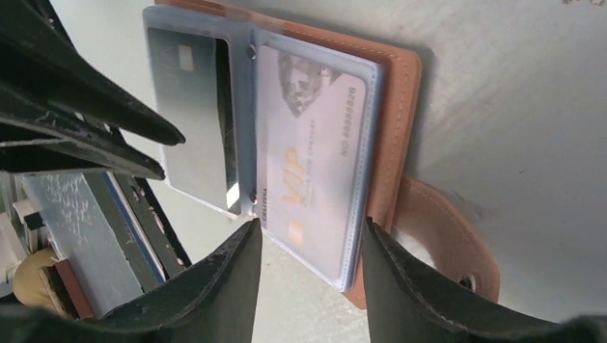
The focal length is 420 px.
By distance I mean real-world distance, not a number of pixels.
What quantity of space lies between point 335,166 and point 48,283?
2.149 feet

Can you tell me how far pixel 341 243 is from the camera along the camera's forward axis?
0.165m

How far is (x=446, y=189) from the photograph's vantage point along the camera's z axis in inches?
5.20

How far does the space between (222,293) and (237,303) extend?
0.015 meters

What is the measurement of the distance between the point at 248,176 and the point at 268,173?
0.014 meters

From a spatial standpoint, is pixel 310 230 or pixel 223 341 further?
pixel 310 230

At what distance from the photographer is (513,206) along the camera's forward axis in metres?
0.117

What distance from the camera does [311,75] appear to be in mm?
148

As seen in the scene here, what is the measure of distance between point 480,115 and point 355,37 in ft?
0.156

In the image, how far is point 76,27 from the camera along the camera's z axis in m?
0.328

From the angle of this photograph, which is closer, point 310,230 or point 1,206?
point 310,230

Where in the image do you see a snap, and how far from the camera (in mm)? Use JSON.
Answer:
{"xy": [443, 230], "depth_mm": 135}

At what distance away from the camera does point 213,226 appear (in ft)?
0.869

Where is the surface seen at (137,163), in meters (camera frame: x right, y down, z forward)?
(-0.064, -0.003, 0.161)

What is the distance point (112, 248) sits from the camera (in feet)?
1.471

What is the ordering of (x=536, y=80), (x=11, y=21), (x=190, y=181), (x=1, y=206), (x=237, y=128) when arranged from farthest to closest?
(x=1, y=206) → (x=190, y=181) → (x=237, y=128) → (x=11, y=21) → (x=536, y=80)

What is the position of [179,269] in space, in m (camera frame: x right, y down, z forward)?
(-0.098, 0.077, 0.328)

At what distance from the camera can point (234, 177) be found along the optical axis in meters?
0.199
